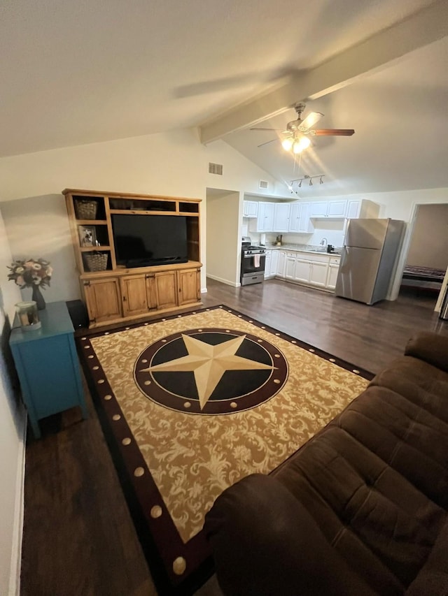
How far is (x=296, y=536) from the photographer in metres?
0.73

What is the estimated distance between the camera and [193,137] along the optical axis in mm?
4367

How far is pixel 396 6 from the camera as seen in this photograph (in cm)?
174

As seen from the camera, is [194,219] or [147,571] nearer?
[147,571]

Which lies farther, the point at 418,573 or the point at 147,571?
the point at 147,571

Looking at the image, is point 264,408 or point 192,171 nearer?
point 264,408

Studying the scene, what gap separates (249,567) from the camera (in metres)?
0.70

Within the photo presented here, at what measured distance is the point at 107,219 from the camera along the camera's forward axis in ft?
11.1

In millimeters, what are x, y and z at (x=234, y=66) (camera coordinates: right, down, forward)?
(88, -2017, 2111)

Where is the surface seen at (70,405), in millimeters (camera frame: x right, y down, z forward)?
(-1193, 837, 1889)

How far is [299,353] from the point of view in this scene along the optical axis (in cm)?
295

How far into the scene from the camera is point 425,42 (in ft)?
6.10

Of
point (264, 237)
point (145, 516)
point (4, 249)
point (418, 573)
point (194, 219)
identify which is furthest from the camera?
point (264, 237)

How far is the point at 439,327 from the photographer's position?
12.7ft

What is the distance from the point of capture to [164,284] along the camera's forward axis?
404 cm

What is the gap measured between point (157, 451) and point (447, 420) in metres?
1.80

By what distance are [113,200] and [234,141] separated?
2749 mm

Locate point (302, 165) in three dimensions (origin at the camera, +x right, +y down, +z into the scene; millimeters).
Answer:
(1608, -2725, 5012)

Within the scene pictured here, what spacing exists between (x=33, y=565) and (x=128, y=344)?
2026mm

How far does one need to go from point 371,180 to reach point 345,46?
3082mm

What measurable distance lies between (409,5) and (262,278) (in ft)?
15.6

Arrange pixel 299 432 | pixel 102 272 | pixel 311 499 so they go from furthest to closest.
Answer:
pixel 102 272, pixel 299 432, pixel 311 499

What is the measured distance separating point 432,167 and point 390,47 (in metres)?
2.68
